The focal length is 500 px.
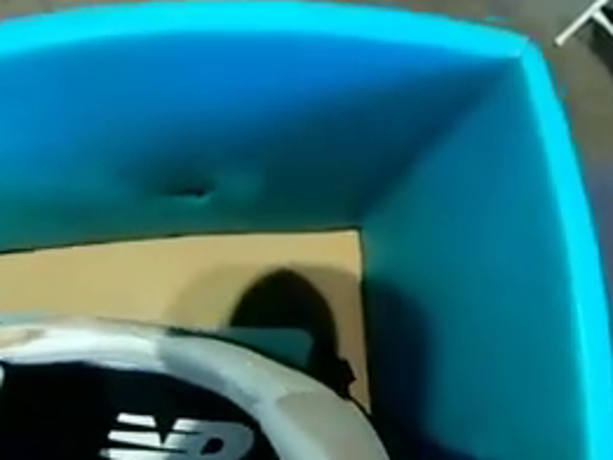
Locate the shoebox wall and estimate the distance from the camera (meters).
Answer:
(475, 261), 0.116 meters

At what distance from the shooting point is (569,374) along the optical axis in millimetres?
80

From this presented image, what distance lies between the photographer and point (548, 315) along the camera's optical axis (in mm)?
87

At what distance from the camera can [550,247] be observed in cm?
8.7

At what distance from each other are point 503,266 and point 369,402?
0.119 meters

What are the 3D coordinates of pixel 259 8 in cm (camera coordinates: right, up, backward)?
(-0.9, 4.1, -8.5)

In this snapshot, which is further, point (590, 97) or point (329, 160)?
point (590, 97)

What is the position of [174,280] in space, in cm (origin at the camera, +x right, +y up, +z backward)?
(-5.5, -2.0, -20.0)

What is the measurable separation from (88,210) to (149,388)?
0.212ft

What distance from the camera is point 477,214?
0.374 feet

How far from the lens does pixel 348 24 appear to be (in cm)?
8.8

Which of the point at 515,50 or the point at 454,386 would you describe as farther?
the point at 454,386

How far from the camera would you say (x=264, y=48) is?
0.089 m

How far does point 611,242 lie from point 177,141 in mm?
248

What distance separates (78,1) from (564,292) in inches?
54.28

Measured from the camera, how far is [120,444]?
140 mm

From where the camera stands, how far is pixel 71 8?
1.111m

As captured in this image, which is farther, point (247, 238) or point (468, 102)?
point (247, 238)

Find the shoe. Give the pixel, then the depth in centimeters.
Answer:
(19, 428), 13.5 centimeters
